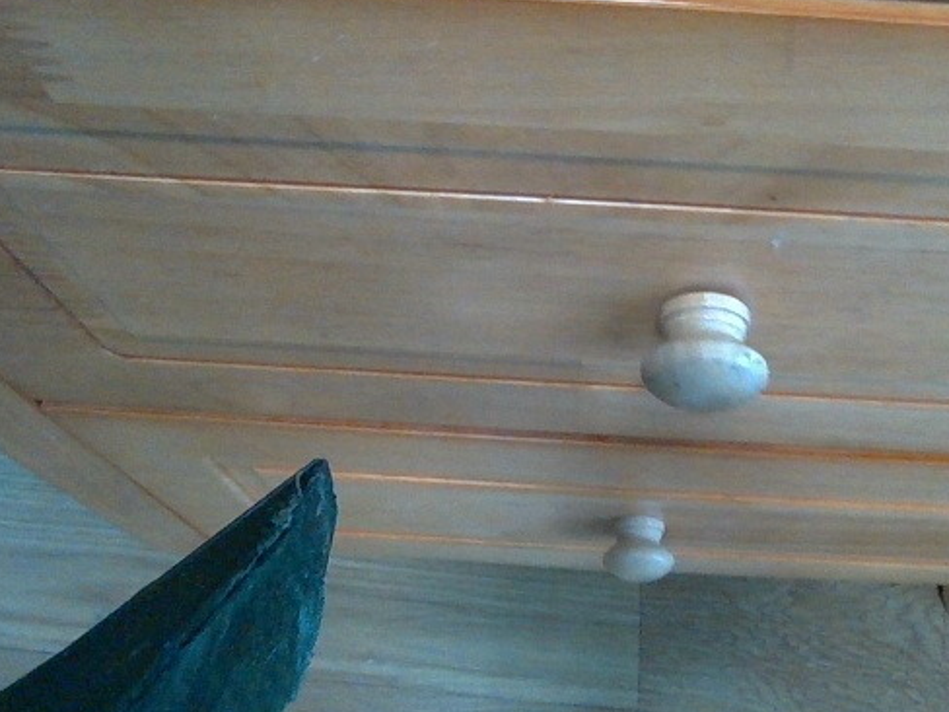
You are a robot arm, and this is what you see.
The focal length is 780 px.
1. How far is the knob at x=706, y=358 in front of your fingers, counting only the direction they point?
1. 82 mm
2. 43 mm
2. 43 mm
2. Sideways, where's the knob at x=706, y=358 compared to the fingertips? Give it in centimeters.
Right: 1.6 cm.
